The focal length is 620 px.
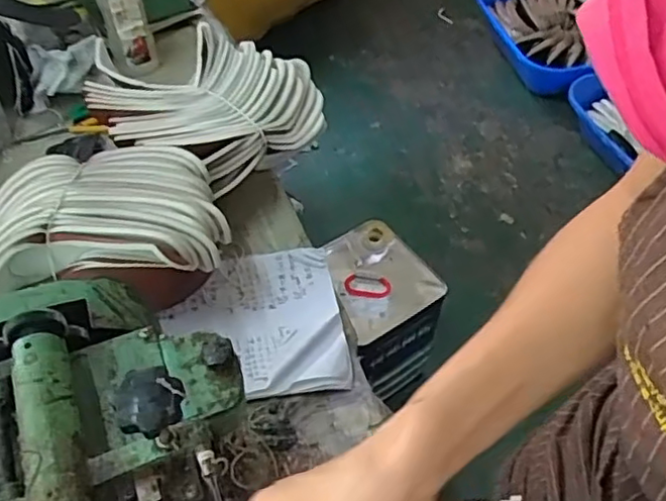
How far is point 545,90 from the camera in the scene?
2.100m

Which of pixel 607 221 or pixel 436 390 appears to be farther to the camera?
pixel 607 221

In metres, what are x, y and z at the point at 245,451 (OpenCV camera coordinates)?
(-0.090, 0.206, 0.640)

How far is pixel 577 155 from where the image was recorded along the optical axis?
1968 millimetres

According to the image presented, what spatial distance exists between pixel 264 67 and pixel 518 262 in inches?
41.68

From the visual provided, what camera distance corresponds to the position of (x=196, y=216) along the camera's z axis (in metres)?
0.649

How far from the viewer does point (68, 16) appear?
1.127 m

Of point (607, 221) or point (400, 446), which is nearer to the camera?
point (400, 446)

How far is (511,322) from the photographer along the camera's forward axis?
1.128 ft

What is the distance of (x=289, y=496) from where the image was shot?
0.321 m

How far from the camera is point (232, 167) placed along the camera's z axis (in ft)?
2.597

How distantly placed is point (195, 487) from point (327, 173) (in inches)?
63.59

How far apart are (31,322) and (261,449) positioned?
0.293 meters

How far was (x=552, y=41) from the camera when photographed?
6.883ft

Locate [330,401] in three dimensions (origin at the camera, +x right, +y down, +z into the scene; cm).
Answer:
(-0.3, 16.6, 68.5)

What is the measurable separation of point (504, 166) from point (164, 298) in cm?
155.7

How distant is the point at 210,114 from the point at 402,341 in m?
0.634

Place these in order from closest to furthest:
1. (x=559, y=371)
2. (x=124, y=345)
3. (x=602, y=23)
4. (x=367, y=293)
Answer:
1. (x=602, y=23)
2. (x=559, y=371)
3. (x=124, y=345)
4. (x=367, y=293)

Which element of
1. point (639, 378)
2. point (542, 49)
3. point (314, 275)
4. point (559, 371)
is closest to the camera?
point (639, 378)

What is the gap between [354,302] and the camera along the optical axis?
1204 millimetres

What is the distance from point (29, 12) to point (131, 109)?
45.3cm

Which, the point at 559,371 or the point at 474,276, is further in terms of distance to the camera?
the point at 474,276

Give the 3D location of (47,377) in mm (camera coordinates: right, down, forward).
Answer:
(-185, 82, 403)
